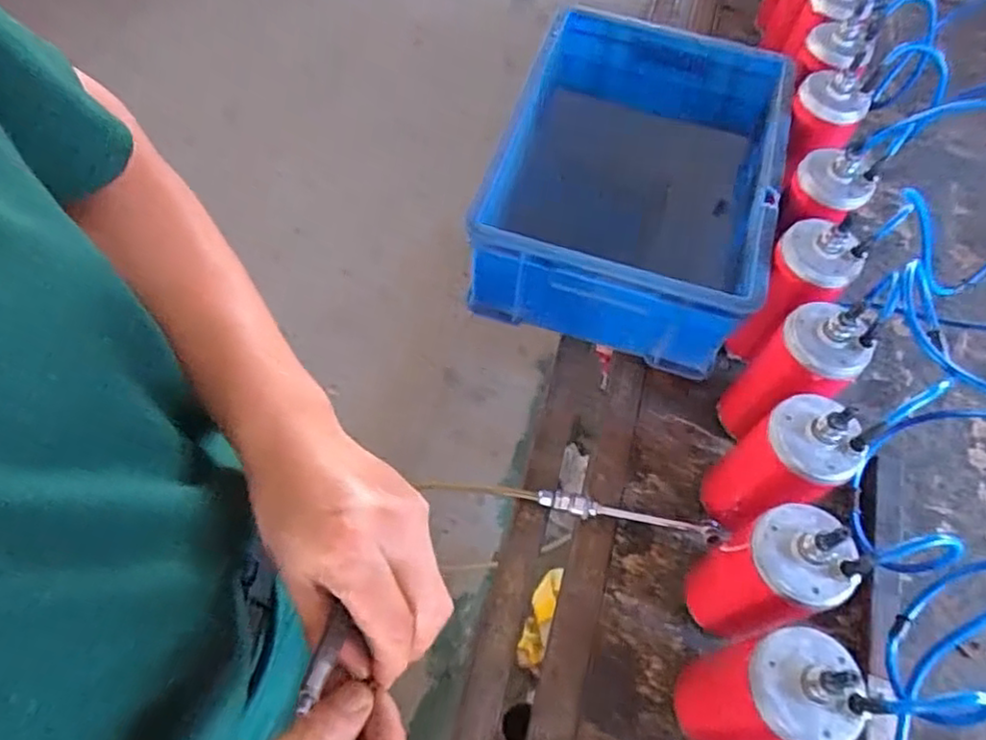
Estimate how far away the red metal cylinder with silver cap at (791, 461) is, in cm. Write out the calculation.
Edge pixels: (720, 524), (845, 408)
True size: about 15.2 cm
Size in pixels = sqrt((845 - 720)^2 + (524 - 408)^2) = 171 px
Focal length: about 660 px
Depth = focal length * true size / size in pixels = 660 * 15.2 / 171 = 58.7 cm
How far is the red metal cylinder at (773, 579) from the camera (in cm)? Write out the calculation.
Edge pixels: (685, 604), (853, 540)
True size: about 14.8 cm
Size in pixels = sqrt((853 - 685)^2 + (604 - 540)^2) = 180 px
Depth = focal length * true size / size in pixels = 660 * 14.8 / 180 = 54.3 cm
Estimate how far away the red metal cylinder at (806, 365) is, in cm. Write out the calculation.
Edge pixels: (851, 307), (737, 440)
True size: about 16.9 cm
Size in pixels = sqrt((851 - 737)^2 + (440 - 307)^2) = 175 px
Depth = focal length * true size / size in pixels = 660 * 16.9 / 175 = 63.7 cm
